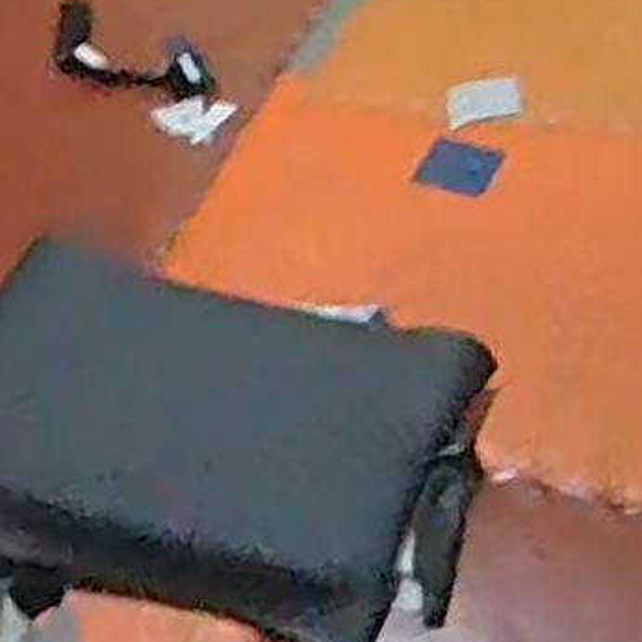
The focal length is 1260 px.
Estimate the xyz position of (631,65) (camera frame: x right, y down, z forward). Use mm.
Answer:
(425, -350, 1678)

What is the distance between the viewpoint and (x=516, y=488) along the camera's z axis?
1.058 meters

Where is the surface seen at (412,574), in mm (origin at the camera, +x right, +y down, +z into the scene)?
(73, 196, 999)

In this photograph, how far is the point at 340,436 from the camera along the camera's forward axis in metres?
1.079

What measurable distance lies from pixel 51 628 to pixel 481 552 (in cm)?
33.1

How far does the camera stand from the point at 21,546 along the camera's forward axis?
1.045 m

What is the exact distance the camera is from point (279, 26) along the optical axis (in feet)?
5.178

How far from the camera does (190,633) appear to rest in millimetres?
1007

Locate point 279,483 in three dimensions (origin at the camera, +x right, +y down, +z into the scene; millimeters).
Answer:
(-32, 132, 1065)

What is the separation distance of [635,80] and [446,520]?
0.887 m

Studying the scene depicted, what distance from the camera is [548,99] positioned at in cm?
170.9

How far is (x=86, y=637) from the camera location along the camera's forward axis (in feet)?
3.305

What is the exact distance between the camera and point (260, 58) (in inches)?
62.47

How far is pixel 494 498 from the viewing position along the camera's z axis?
1.054 m
